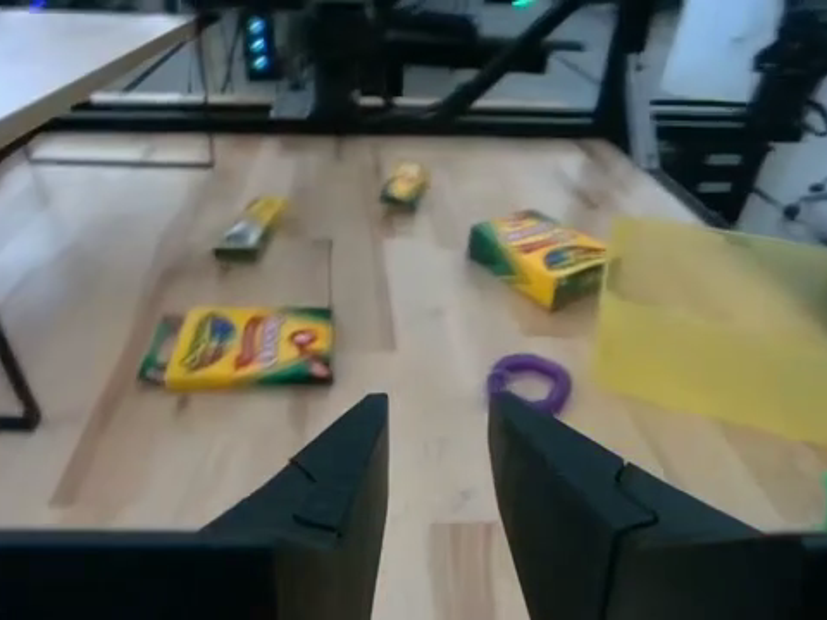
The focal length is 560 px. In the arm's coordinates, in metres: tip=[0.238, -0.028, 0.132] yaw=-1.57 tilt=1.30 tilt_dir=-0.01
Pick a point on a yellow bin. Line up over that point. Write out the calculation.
Yellow bin: at (810, 381)
Spot straight below the gripper: below the image
Gap right in the image ≈ 0.212 m
Gap up in the image ≈ 0.136 m
Image right, in the arm's axes = (cos(yaw), sin(yaw)) = (cos(-1.57), sin(-1.57)) = (0.001, -1.000)
Image up, in the arm's axes = (-sin(yaw), cos(yaw)) = (1.000, 0.001)
Move = gap right × image right + gap up × image up = 0.212 × (0.001, -1.000) + 0.136 × (1.000, 0.001) = (0.136, -0.212) m
Target = tip + move = (0.238, -0.028) + (0.136, -0.212) = (0.374, -0.240) m
Length of the move = √(0.136² + (-0.212)²) = 0.252 m
Lined up already (within 0.02 m)? 0.252 ≥ 0.02, so no
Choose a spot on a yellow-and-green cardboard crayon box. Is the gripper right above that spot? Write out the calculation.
Yellow-and-green cardboard crayon box: at (534, 252)
Spot straight below the gripper: below the image
Gap right in the image ≈ 0.103 m
Gap up in the image ≈ 0.298 m
Image right, in the arm's axes = (cos(yaw), sin(yaw)) = (cos(-1.57), sin(-1.57)) = (0.001, -1.000)
Image up, in the arm's axes = (-sin(yaw), cos(yaw)) = (1.000, 0.001)
Move = gap right × image right + gap up × image up = 0.103 × (0.001, -1.000) + 0.298 × (1.000, 0.001) = (0.298, -0.103) m
Target = tip + move = (0.238, -0.028) + (0.298, -0.103) = (0.536, -0.131) m
Length of the move = √(0.298² + (-0.103)²) = 0.315 m
Lined up (within 0.02 m)? 0.315 ≥ 0.02, so no
